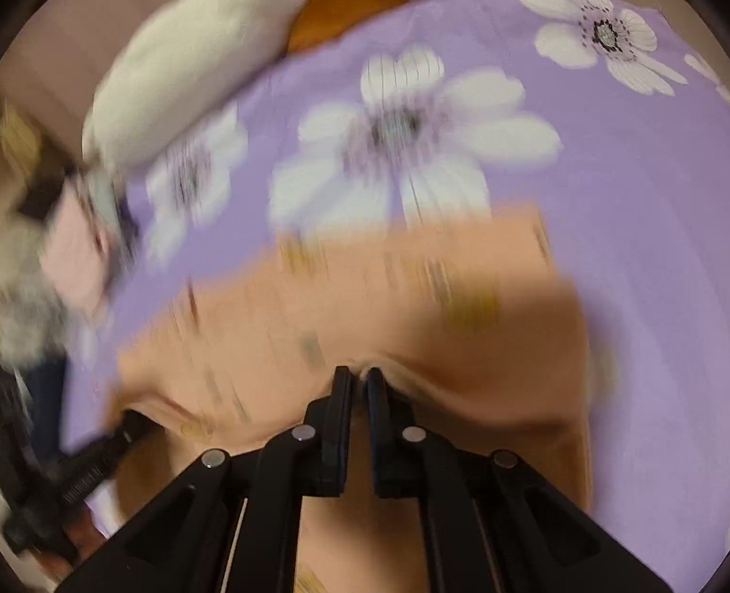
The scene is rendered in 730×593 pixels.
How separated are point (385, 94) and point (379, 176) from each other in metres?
0.128

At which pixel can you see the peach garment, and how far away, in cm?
(315,306), 15.0 cm

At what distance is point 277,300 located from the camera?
0.165 metres

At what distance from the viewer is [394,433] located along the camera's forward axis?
80 mm

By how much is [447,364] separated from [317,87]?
30.6cm

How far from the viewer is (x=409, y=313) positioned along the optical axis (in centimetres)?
12.7

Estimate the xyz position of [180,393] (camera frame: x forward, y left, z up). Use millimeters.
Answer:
(176, 134, -70)

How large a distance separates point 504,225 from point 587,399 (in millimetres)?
86

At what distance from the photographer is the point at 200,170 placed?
32.8cm

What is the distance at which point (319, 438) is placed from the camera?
7.7 centimetres

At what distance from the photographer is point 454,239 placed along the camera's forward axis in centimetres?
13.3

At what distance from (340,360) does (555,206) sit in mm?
135

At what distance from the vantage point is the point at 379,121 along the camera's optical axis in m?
0.219

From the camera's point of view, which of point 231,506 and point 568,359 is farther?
point 568,359

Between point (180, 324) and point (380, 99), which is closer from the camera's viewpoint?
point (180, 324)

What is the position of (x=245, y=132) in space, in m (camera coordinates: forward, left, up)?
(0.295, 0.144, 0.199)

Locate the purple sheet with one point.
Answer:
(649, 228)

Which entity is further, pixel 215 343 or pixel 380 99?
pixel 380 99

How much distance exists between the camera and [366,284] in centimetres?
14.1
